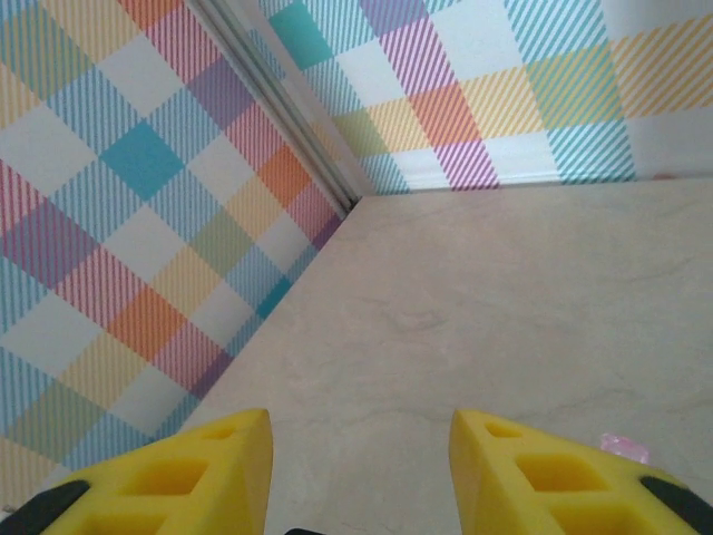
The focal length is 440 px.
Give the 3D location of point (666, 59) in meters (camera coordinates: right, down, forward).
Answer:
(0.295, -0.196, 0.406)

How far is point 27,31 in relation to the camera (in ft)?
1.783

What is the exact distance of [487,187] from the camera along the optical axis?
65.2cm

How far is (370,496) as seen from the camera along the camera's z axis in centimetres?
41.0

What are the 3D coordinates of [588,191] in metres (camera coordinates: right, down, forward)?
(0.291, -0.095, 0.533)

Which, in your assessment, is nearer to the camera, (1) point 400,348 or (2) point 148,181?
(1) point 400,348

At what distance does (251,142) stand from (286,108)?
8.8 centimetres

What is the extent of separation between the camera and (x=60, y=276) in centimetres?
59.1

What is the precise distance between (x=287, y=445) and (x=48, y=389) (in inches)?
13.86

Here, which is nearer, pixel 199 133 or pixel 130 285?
pixel 130 285

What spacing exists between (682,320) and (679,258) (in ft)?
0.238

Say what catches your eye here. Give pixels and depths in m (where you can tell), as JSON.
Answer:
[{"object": "table", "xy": [501, 290], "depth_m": 0.499}, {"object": "pink pill box", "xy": [624, 447]}]

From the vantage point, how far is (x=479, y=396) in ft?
1.387

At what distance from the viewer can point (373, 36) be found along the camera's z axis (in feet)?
1.886

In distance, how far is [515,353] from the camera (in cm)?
43.3

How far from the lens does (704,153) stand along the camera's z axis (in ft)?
1.470

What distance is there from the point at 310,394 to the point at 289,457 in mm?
81

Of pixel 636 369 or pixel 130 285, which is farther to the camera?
pixel 130 285
